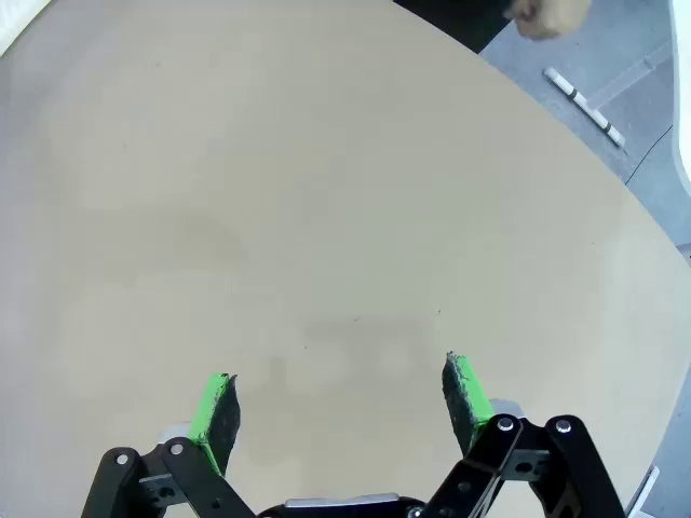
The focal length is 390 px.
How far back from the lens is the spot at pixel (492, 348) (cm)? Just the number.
26
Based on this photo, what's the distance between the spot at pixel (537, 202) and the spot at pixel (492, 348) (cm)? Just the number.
12
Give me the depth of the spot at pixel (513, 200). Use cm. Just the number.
27
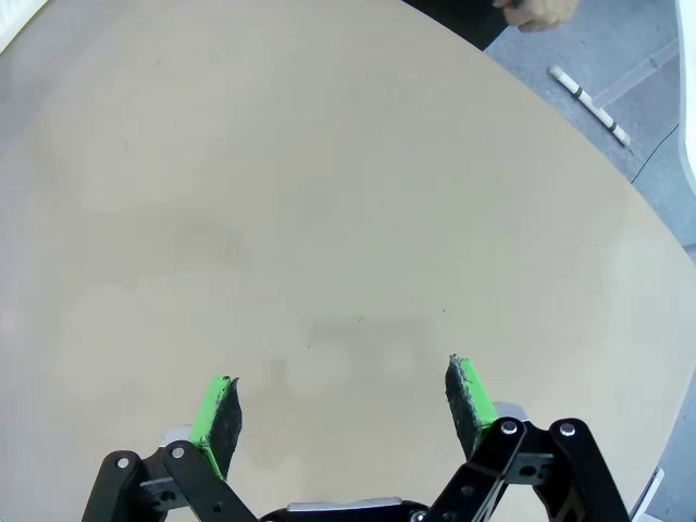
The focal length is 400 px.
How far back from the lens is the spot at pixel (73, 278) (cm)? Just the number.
27
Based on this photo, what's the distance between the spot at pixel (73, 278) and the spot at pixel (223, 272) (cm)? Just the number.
13
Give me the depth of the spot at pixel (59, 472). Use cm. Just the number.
25
